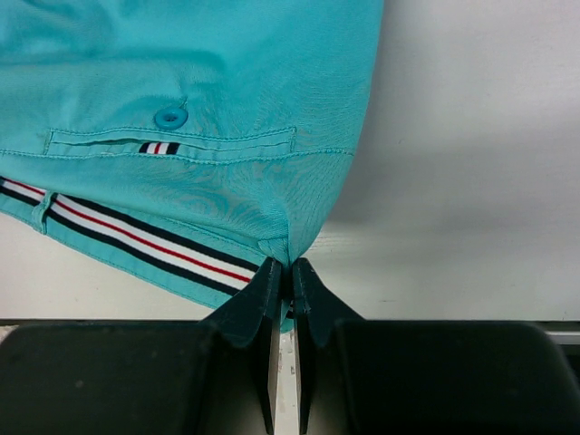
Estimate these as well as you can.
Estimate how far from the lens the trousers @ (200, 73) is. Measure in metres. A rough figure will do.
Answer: 0.21
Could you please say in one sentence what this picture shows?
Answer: A black gripper is pinching a turquoise garment with a buttoned pocket and a striped band, over a pale surface.
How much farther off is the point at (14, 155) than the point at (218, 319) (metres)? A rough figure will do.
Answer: 0.16
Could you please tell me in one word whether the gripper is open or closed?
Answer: Closed
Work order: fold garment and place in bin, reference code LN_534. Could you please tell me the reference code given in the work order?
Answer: LN_534
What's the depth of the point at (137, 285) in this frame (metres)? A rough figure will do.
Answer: 0.27
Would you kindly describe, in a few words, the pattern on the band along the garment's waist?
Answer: Black, white and red stripes
